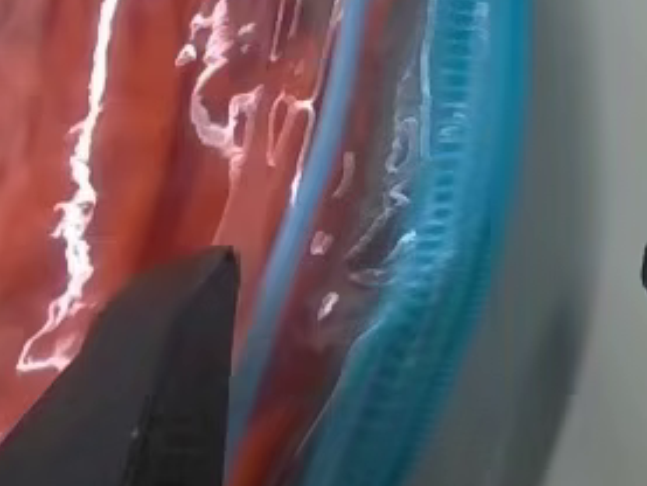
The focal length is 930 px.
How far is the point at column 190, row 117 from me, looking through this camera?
Roughly 0.132 metres.

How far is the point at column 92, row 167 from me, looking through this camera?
Roughly 0.134 metres.

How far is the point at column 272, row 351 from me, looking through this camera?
Roughly 0.105 metres.

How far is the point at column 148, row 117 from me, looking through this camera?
Roughly 0.134 metres.

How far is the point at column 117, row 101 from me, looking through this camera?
Roughly 0.137 metres.

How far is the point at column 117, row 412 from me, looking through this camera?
Roughly 0.068 metres.

